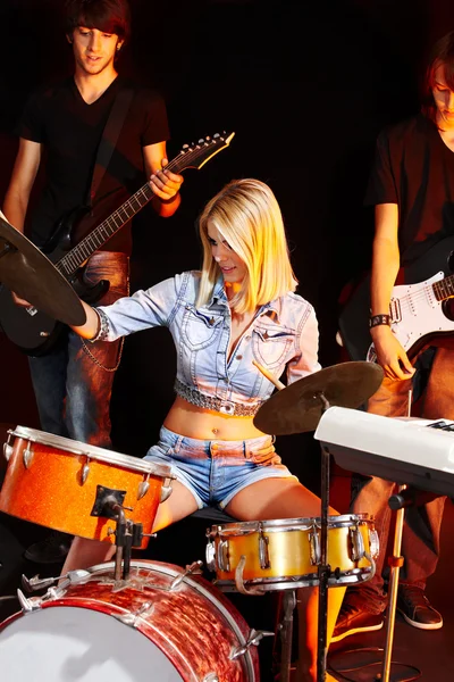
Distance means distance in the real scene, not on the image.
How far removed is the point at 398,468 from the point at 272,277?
141 cm

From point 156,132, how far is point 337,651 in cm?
221

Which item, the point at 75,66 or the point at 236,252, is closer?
the point at 236,252

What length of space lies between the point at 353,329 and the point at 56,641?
1908 millimetres

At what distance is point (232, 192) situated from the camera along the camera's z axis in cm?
314

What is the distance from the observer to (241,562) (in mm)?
2455

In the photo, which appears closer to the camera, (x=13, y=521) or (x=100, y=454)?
(x=100, y=454)

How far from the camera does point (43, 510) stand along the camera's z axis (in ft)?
8.33

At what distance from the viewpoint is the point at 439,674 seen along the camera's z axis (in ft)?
10.2

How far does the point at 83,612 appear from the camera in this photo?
2156 mm

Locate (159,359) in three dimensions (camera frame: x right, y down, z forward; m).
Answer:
(-0.30, 0.08, 3.88)

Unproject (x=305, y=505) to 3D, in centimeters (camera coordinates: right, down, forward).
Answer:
(25, 53, 281)

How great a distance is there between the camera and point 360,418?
1.93m

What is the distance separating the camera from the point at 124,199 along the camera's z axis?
369 cm

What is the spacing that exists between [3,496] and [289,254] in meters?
1.65

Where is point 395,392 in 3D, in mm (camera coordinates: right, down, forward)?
(685, 210, 3557)

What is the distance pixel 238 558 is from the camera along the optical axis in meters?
2.50

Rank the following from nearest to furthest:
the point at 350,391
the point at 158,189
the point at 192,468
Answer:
the point at 350,391
the point at 192,468
the point at 158,189

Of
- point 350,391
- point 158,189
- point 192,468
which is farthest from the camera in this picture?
point 158,189

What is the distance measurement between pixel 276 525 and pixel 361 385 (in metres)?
0.46

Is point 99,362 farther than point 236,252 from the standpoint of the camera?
Yes

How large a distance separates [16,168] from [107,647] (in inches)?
93.2

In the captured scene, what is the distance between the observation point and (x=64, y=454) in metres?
2.52
